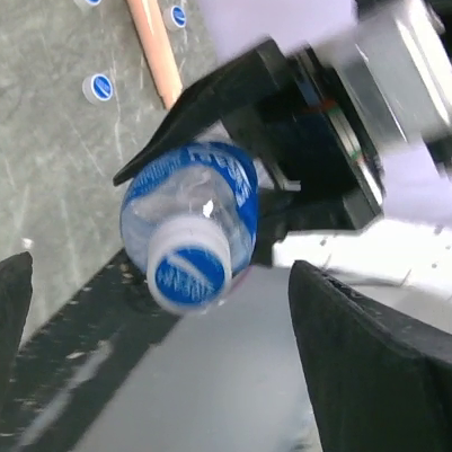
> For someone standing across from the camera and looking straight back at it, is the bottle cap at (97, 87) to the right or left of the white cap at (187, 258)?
Right
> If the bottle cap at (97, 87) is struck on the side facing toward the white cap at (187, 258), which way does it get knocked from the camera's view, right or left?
Left
